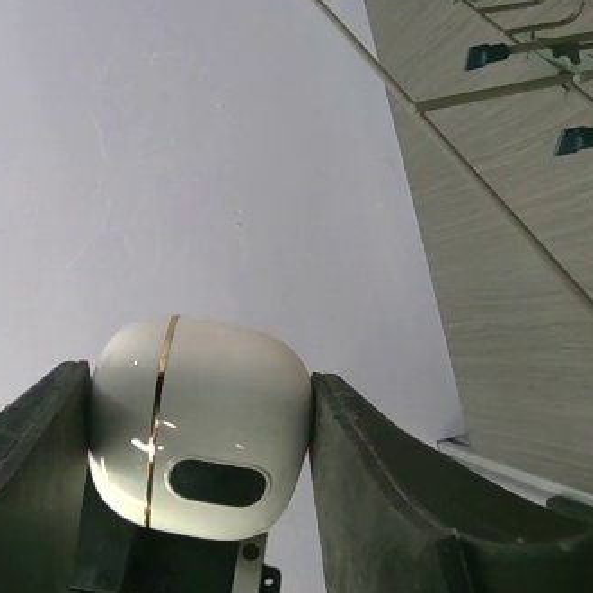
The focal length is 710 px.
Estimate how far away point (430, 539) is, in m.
0.064
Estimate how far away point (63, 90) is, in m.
0.747
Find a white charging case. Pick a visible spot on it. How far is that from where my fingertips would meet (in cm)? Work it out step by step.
Where the fingertips would meet: at (199, 395), depth ≈ 14.9 cm
White charging case: at (200, 405), depth ≈ 13.2 cm
Ahead = object depth − fingertip depth = 13.2 − 14.9 = -1.7 cm
Right of the fingertips ≈ 0.0 cm
Down from the fingertips ≈ 0.0 cm
Total distance = √(ahead² + right² + down²) = √((-1.7)² + 0.0² + 0.0²) = 1.7 cm
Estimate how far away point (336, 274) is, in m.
0.782
